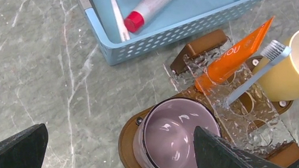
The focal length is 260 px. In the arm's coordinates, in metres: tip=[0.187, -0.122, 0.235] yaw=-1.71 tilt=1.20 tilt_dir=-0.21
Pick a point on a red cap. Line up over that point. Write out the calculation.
Red cap: pixel (134, 21)
Going straight down, the gripper lands at: (98, 161)
Offset right in the image ~ 0.043 m
Offset up in the image ~ 0.209 m
Image right, in the arm's axes = (cos(yaw), sin(yaw)) = (cos(-1.71), sin(-1.71)) = (-0.139, -0.990)
Image up, in the arm's axes = (-sin(yaw), cos(yaw)) = (0.990, -0.139)
Move = offset right * image right + offset up * image up = 0.043 * (-0.139, -0.990) + 0.209 * (0.990, -0.139) = (0.201, -0.072) m
Goal = tip + move = (0.187, -0.122) + (0.201, -0.072) = (0.388, -0.194) m
Length of the move = sqrt(0.201**2 + (-0.072)**2) = 0.214 m
Already lined up (within 0.02 m)? 0.214 >= 0.02, so no
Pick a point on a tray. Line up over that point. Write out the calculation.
Tray: pixel (128, 147)
Going straight down, the gripper lands at: (98, 161)
Offset right in the image ~ 0.038 m
Offset up in the image ~ 0.016 m
Image right, in the arm's axes = (cos(yaw), sin(yaw)) = (cos(-1.71), sin(-1.71)) = (-0.139, -0.990)
Image up, in the arm's axes = (-sin(yaw), cos(yaw)) = (0.990, -0.139)
Move = offset right * image right + offset up * image up = 0.038 * (-0.139, -0.990) + 0.016 * (0.990, -0.139) = (0.011, -0.040) m
Goal = tip + move = (0.187, -0.122) + (0.011, -0.040) = (0.198, -0.162) m
Length of the move = sqrt(0.011**2 + (-0.040)**2) = 0.041 m
Already lined up (within 0.02 m)? 0.041 >= 0.02, so no
